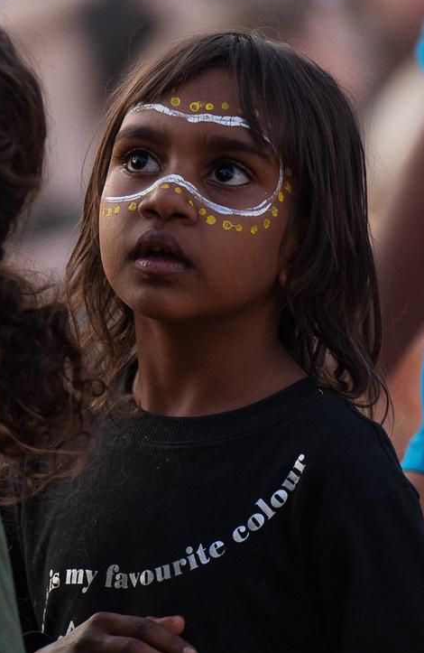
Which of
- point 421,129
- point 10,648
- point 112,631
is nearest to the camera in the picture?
point 10,648

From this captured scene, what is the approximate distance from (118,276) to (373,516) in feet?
1.92

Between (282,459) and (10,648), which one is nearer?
(10,648)

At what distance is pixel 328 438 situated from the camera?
10.7 feet

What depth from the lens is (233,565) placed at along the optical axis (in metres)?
3.23

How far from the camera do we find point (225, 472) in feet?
10.9

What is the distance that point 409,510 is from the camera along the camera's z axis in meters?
3.17

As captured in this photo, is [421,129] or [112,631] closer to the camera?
[112,631]

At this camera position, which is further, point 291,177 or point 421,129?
point 421,129

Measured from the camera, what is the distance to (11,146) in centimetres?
304

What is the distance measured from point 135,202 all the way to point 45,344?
0.28 meters

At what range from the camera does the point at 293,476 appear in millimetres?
3236

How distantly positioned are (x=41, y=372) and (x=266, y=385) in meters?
0.36

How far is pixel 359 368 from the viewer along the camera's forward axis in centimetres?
369

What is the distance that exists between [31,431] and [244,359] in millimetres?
352

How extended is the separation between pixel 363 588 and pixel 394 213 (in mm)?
2260

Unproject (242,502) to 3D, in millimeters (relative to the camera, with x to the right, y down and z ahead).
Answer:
(39, 225, 3265)

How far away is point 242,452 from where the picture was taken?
336 cm

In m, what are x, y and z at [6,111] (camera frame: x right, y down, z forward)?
(-0.24, -0.26, 3.04)

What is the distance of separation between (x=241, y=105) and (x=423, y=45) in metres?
1.91

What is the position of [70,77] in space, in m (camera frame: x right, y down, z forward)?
(-0.70, -1.24, 12.66)

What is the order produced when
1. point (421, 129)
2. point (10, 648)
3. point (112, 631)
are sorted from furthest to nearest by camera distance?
point (421, 129), point (112, 631), point (10, 648)

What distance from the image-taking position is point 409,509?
3175mm
